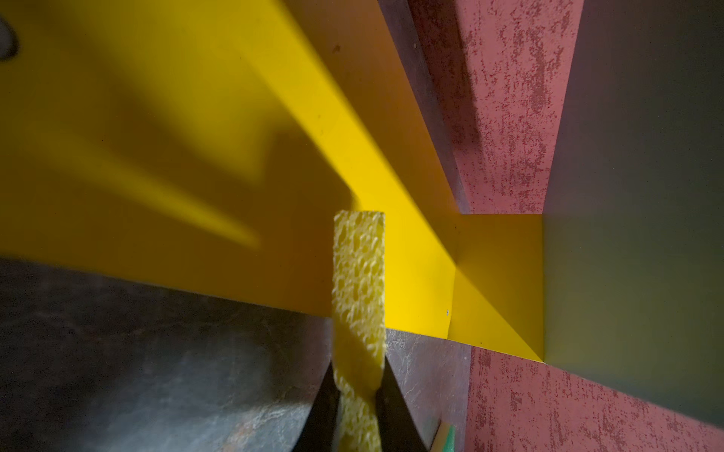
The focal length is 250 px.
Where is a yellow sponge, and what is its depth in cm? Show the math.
Pixel: (358, 419)
Edge pixels: (333, 330), (385, 330)
Span in the image = 385 - 333 = 52 px
True span ~ 1.6 cm
Depth = focal length * true span / span in the image = 250 * 1.6 / 52 = 7.7 cm
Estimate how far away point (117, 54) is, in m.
0.061
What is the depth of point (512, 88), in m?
0.353
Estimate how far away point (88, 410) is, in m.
0.070
